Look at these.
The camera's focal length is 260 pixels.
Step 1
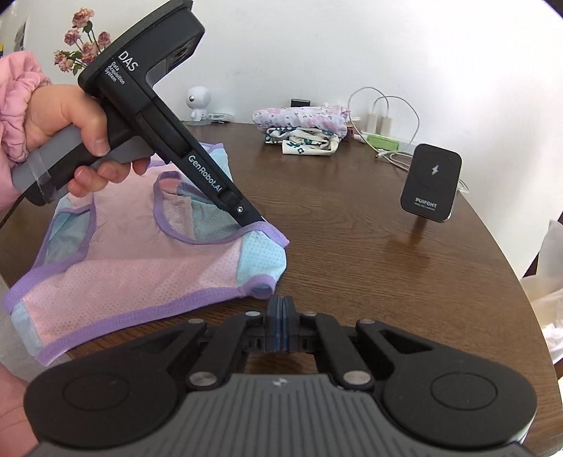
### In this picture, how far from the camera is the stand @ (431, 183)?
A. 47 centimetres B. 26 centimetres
B

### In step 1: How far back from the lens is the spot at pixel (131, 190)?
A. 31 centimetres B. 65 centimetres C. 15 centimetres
A

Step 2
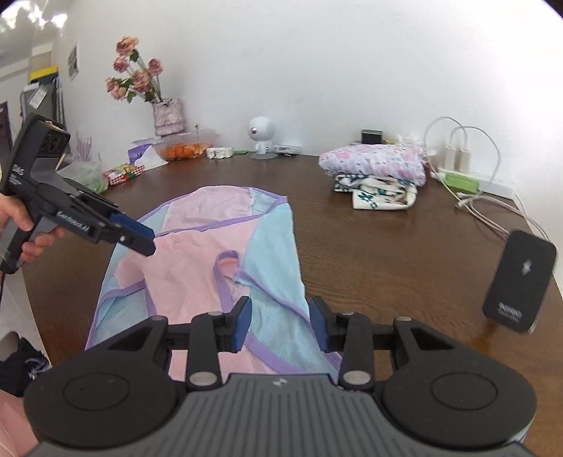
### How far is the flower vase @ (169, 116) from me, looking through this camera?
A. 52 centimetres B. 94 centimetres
B

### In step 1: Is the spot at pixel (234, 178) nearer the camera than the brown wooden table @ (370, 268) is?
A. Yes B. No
B

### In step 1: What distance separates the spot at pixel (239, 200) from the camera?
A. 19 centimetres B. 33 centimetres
A

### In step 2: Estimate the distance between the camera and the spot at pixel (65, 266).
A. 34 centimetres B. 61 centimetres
A

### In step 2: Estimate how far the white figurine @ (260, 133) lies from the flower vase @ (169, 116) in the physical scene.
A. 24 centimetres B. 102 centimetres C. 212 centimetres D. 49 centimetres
D

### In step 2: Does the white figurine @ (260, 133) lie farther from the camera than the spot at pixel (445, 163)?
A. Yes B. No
A

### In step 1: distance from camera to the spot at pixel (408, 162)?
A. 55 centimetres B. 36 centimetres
A

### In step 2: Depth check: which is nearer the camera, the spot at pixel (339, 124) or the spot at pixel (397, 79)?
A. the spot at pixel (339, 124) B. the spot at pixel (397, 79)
B

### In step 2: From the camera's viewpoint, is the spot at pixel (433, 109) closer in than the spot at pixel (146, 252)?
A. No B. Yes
A

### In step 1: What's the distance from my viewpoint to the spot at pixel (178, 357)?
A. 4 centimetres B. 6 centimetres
B

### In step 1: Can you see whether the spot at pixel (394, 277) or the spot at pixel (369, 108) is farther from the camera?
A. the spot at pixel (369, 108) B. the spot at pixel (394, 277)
A

